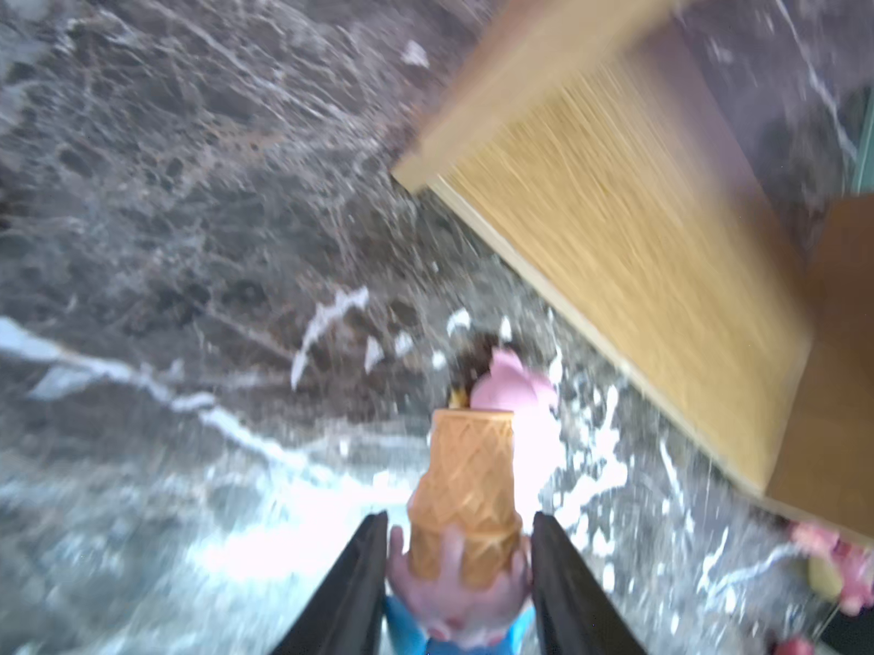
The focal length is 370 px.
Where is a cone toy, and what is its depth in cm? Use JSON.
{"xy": [465, 492], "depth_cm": 8.2}
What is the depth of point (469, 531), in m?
0.080
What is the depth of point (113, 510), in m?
0.112
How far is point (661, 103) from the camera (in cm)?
18.6
